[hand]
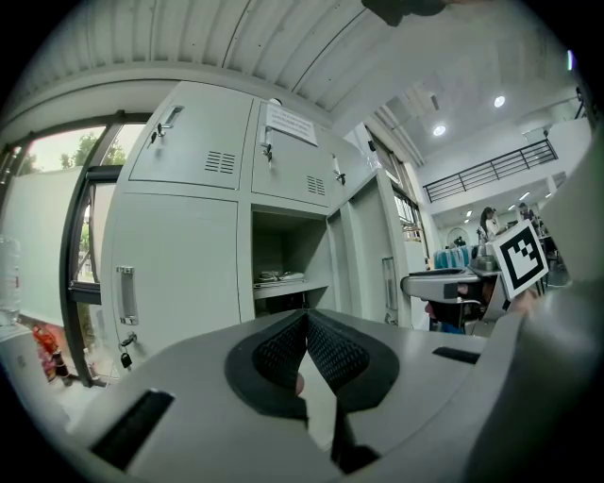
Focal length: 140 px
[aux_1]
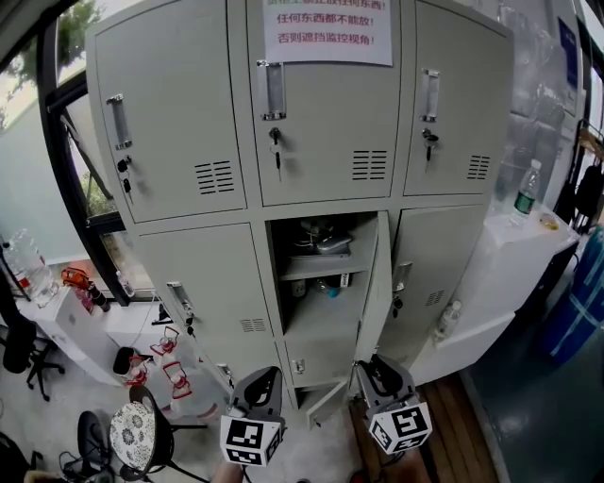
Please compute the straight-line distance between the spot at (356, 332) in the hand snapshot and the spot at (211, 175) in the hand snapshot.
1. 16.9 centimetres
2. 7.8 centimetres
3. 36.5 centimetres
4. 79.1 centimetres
3.
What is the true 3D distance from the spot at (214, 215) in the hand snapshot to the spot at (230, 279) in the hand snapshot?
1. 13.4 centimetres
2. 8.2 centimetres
1.
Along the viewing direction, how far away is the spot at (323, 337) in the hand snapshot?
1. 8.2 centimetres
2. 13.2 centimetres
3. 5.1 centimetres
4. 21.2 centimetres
1.
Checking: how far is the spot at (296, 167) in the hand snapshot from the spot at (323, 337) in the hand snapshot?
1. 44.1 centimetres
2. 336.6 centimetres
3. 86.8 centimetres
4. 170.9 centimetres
1.
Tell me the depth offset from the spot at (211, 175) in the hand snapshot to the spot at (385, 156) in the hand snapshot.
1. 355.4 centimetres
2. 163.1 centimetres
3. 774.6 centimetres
1.
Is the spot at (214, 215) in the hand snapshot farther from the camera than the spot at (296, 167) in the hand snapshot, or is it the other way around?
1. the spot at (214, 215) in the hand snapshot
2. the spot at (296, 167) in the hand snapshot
2.
